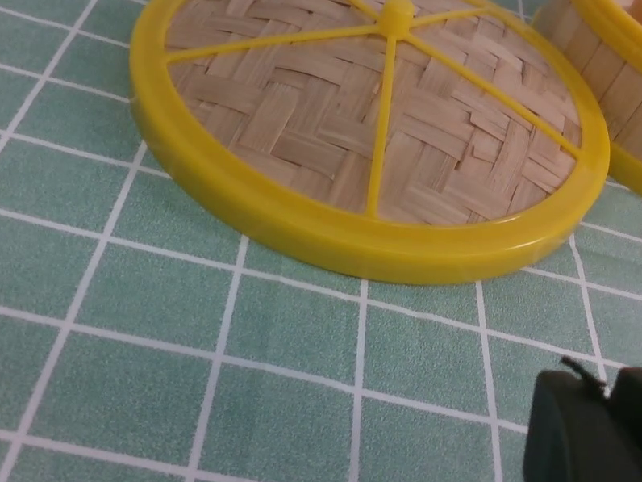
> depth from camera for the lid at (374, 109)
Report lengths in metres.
It's 0.288 m away.
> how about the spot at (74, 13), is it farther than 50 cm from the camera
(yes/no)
No.
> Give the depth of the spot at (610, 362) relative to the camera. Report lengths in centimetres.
I'd estimate 27.7 cm.
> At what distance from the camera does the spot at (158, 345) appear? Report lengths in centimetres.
22.6 cm.
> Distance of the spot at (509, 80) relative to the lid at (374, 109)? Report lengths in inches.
Around 3.0 in, point to point.
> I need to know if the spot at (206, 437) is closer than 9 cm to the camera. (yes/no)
No.
